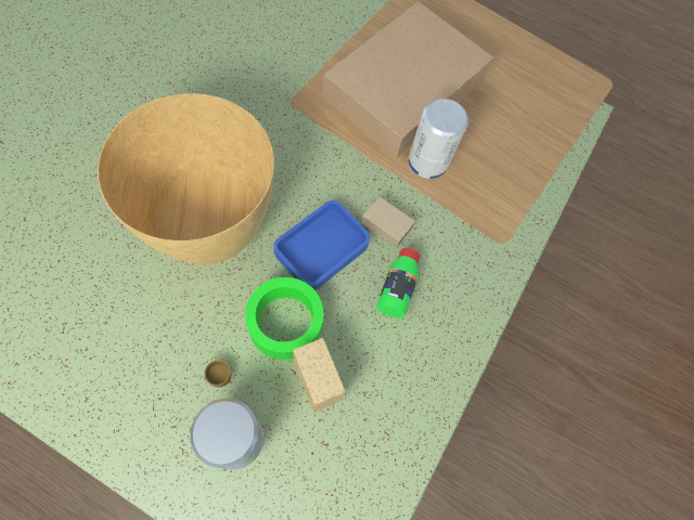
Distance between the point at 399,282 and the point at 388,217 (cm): 11.0
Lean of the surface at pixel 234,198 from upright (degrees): 90
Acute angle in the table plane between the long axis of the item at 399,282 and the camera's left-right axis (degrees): 70
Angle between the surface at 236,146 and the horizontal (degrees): 77
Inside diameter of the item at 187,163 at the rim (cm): 21.1
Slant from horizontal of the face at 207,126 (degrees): 80
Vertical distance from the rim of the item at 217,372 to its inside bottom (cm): 1.8
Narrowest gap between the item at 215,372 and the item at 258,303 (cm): 4.4
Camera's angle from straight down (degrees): 23
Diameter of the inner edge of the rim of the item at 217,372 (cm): 3.0
